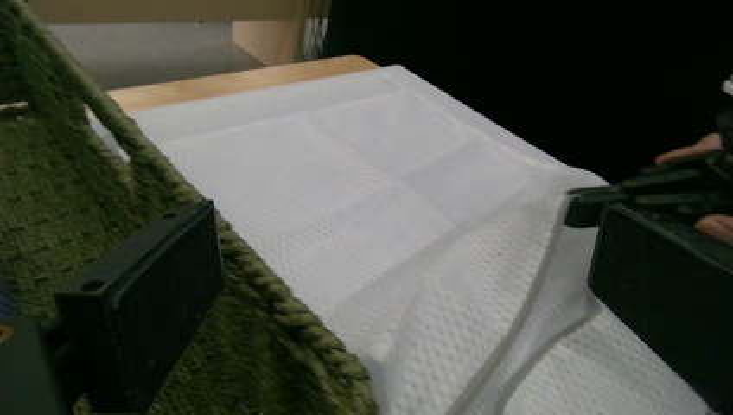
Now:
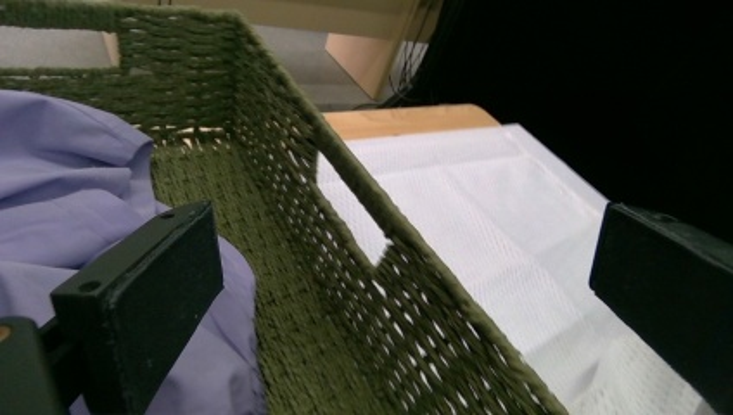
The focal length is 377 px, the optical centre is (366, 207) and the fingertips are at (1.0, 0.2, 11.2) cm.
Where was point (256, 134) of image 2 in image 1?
[46, 99]
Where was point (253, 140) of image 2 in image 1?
[49, 109]
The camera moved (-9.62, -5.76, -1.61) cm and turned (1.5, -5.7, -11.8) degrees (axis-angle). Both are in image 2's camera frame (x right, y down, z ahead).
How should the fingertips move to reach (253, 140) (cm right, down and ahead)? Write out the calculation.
Same point in image 1: (49, 109)
Lens distortion: small
Without the rotation = (49, 109) rotated by (-1.5, 5.7, 11.8) degrees = (133, 72)
Disparity in x = 133 - 253 = -120 px
Pixels from centre = 133 - 366 = -233 px
Depth = (focal length * move right - pixels from centre * move ahead) / disparity = (377 * (-9.62) - (-233) * (-1.61)) / (-120) = (-3626.74 - 375.13) / (-120) = -4001.87 / (-120) = 33.3 cm
Right of the camera = (x - centre x) * depth / focal length = (253 - 366) * 33.3 / 377 = -10.0 cm
Down from the camera = (y - centre y) * depth / focal length = (140 - 207) * 33.3 / 377 = -5.9 cm
From the fingertips = (right, down, depth) - fingertips = (-10.0, -5.9, 33.3) - (1.0, 0.2, 11.2) = (-11.0, -6.1, 22.1) cm
Between the fingers? no
